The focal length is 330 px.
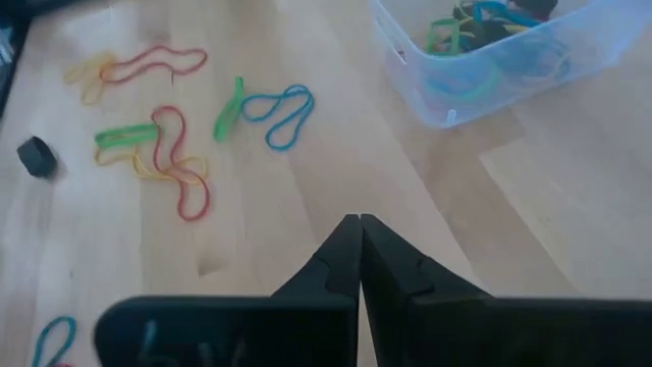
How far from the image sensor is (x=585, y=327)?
34mm

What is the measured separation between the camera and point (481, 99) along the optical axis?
25.4 centimetres

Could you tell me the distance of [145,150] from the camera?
33.5 centimetres

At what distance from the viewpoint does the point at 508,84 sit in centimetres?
24.9

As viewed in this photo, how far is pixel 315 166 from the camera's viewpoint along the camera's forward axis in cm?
28.3

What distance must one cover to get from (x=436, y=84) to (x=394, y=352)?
0.668 ft

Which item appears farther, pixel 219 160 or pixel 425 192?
pixel 219 160

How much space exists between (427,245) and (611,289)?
0.107m

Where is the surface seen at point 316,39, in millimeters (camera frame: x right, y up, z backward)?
(-8, 161, -372)

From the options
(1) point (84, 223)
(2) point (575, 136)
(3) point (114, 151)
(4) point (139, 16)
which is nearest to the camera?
(2) point (575, 136)

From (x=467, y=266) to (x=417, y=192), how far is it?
6.4 centimetres

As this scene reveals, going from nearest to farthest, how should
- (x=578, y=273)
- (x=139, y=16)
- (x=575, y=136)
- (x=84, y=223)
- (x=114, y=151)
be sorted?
(x=578, y=273), (x=575, y=136), (x=84, y=223), (x=114, y=151), (x=139, y=16)

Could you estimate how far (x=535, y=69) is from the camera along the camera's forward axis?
244 millimetres

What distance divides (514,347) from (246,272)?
231 mm

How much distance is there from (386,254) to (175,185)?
0.890 ft

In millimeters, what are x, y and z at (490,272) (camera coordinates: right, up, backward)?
(108, -58, -213)

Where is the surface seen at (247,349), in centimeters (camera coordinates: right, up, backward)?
(-0.8, -1.8, -3.5)

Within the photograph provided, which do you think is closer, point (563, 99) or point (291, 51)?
point (563, 99)

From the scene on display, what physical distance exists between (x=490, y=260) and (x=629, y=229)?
0.088 meters

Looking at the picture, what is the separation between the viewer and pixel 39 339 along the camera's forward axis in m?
0.252

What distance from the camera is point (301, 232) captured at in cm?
25.4

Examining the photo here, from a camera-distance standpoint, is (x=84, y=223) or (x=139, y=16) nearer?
(x=84, y=223)

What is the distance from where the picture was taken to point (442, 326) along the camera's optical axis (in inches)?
1.91
